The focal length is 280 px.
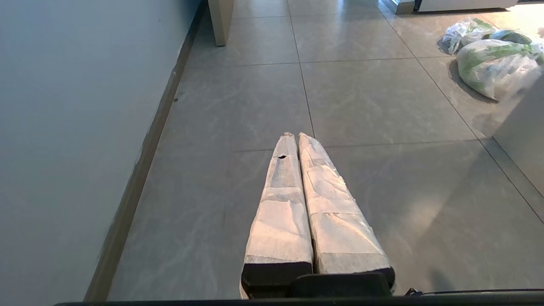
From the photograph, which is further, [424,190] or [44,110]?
[424,190]

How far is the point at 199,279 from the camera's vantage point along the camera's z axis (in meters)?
0.714

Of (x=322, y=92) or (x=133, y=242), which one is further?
(x=322, y=92)

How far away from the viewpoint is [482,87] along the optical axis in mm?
1179

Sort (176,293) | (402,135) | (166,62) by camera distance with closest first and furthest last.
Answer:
(176,293) → (402,135) → (166,62)

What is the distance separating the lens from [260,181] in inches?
35.73

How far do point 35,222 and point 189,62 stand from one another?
1147mm

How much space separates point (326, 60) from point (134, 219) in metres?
1.171

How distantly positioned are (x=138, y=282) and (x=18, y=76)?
1.738 ft

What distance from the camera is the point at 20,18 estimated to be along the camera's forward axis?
501mm

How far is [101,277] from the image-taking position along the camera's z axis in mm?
691

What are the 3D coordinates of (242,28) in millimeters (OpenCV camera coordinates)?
(-175, -816, 1742)

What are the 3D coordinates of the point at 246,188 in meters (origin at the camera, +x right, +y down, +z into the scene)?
(-0.078, 0.102, 0.905)

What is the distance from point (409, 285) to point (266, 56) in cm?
124.6

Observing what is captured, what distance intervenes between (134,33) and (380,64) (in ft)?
3.707

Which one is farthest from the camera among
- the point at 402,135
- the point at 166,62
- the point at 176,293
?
the point at 166,62

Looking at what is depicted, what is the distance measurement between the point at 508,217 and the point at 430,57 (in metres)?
0.962

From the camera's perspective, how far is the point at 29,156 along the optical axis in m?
0.509

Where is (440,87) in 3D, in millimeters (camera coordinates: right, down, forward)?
(779, -324, 1258)

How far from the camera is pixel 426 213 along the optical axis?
82.2cm

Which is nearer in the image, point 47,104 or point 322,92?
point 47,104

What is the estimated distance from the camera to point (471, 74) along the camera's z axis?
1.209m

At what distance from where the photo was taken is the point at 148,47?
1044 mm
